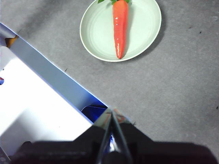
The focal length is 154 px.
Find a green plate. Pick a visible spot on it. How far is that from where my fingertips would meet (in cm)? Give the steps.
Where the fingertips would meet: at (112, 111), depth ≈ 13.4 cm
Green plate: at (143, 37), depth ≈ 36.6 cm
Ahead = object depth − fingertip depth = 36.6 − 13.4 = 23.2 cm
Right of the fingertips ≈ 7.5 cm
Down from the fingertips ≈ -13.0 cm
Total distance = √(ahead² + right² + down²) = √(23.2² + 7.5² + (-13.0)²) = 27.6 cm
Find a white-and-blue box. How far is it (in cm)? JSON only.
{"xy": [41, 106], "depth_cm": 38.8}
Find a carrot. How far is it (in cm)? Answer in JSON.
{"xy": [120, 27], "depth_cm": 36.1}
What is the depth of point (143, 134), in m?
0.087
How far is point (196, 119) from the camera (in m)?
0.300
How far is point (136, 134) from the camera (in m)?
0.086
